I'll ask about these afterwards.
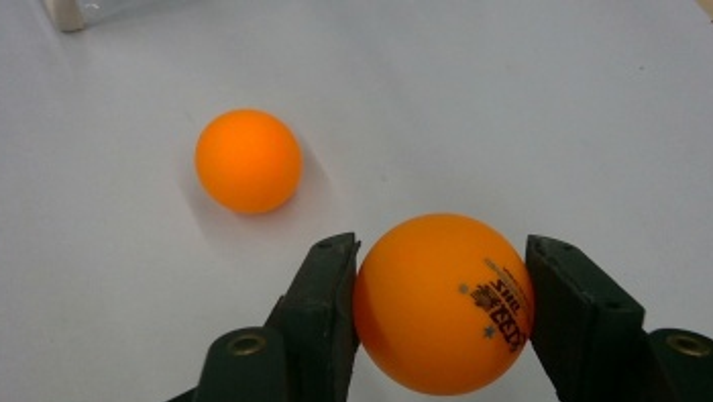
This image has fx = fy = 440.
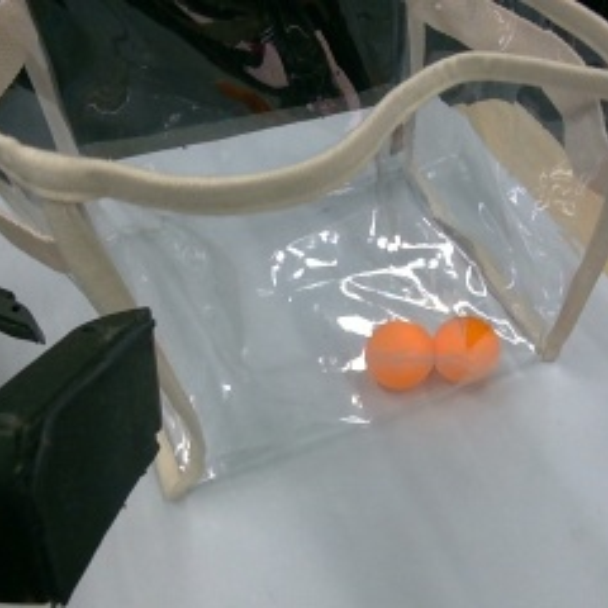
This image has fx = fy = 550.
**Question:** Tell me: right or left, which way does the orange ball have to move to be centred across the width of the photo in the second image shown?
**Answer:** Left

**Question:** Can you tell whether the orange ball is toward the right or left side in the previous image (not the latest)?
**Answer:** Left

